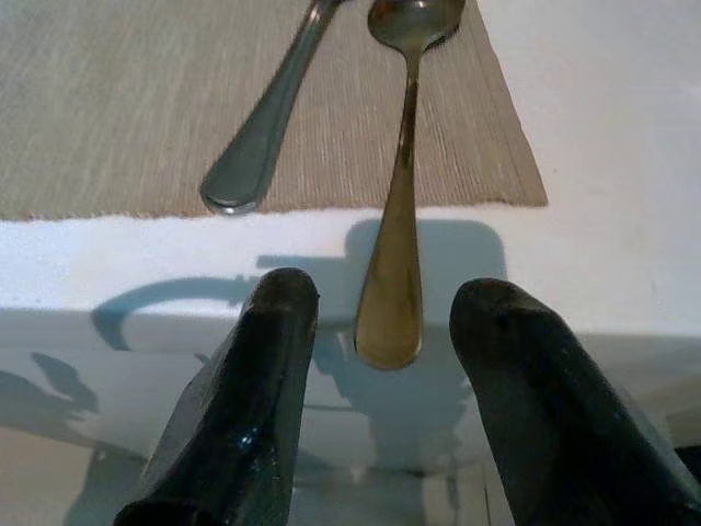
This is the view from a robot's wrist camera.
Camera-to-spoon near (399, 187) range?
147 mm, roughly.

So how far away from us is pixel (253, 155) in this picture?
The camera is 152 mm from pixel (253, 155).

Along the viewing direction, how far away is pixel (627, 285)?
Its depth is about 134 mm.

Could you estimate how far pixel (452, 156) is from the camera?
Pixel (452, 156) sits about 155 mm away.

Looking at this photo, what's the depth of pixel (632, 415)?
60 mm.

